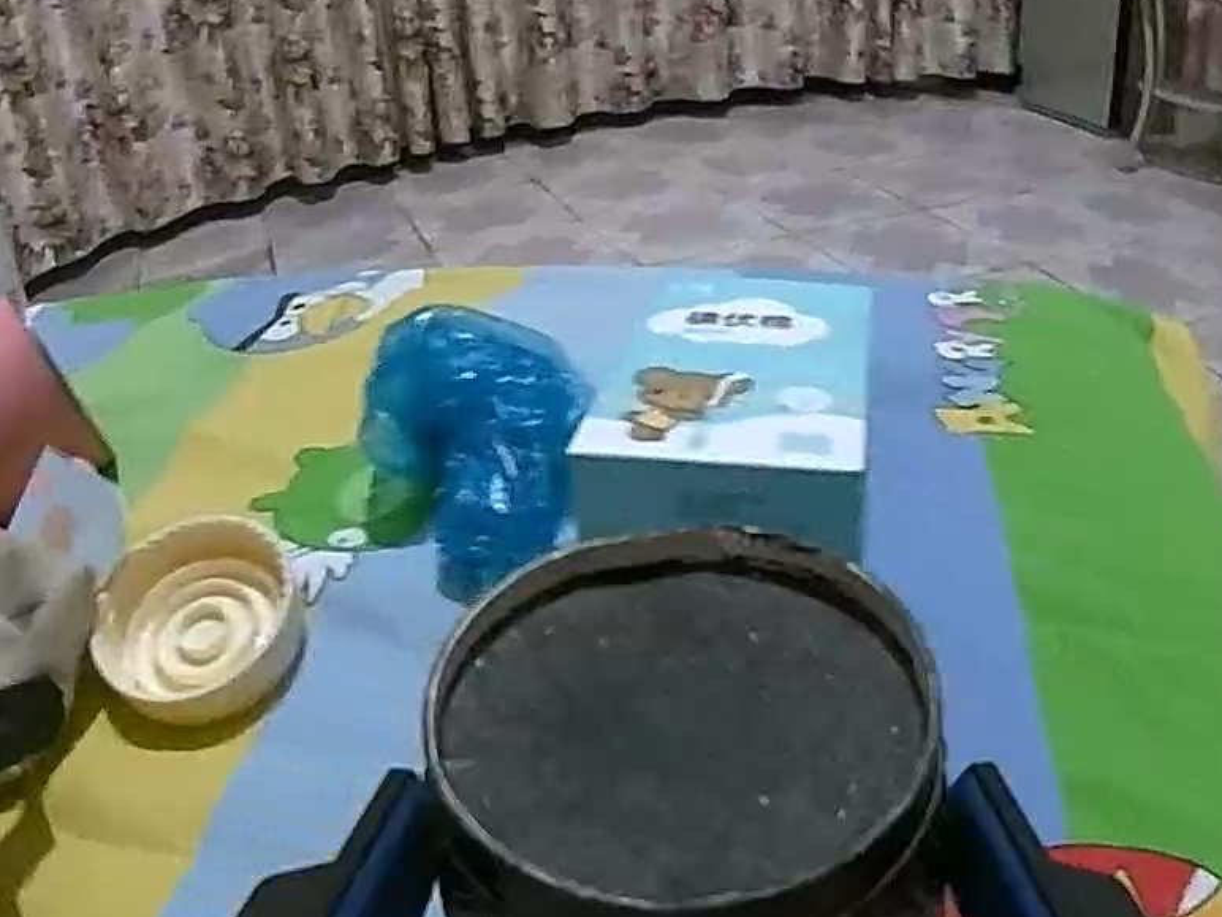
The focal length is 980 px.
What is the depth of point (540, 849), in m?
0.088
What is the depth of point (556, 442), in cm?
26.6
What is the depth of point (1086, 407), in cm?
32.2
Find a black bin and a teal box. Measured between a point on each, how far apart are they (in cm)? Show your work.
Black bin: pixel (686, 757), depth: about 9.7 cm
Teal box: pixel (730, 407), depth: about 24.4 cm
Gap in the image plane: about 5.4 cm
Depth gap = 24.4 - 9.7 = 14.7 cm
Straight-line distance = sqrt(gap in the image plane^2 + depth gap^2) = sqrt(5.4^2 + 14.7^2) = 15.7 cm
